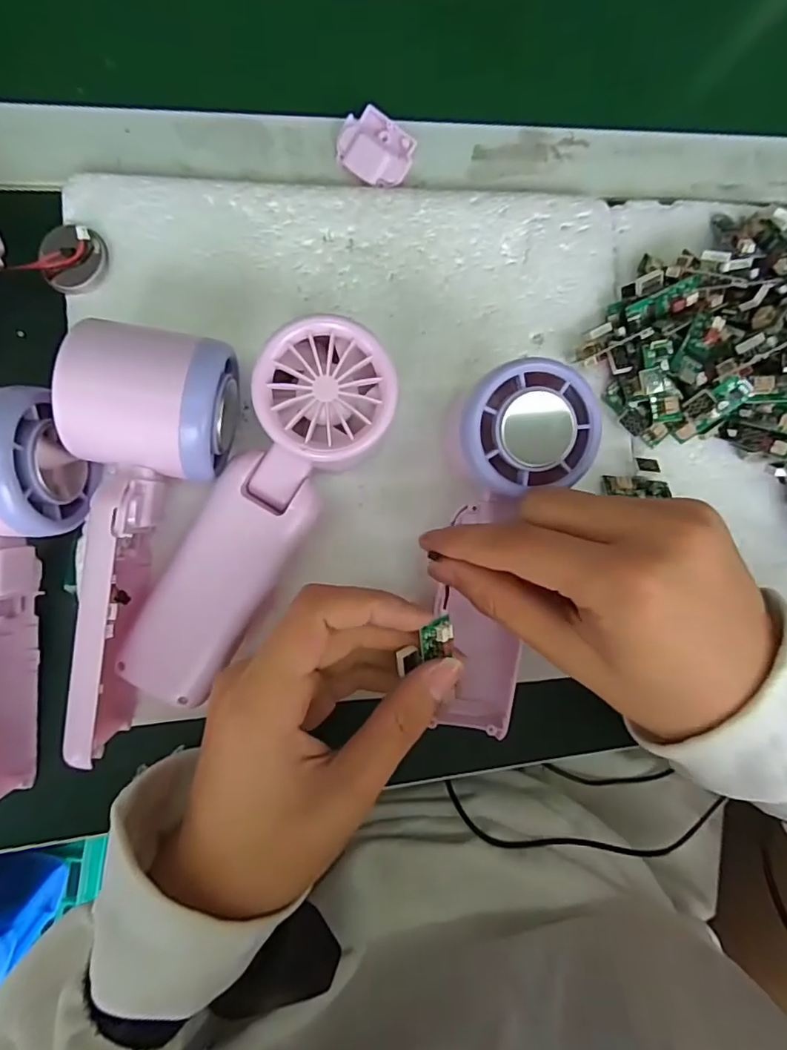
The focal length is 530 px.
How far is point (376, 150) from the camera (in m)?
0.271
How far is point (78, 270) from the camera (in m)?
0.229
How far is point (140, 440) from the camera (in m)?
0.182
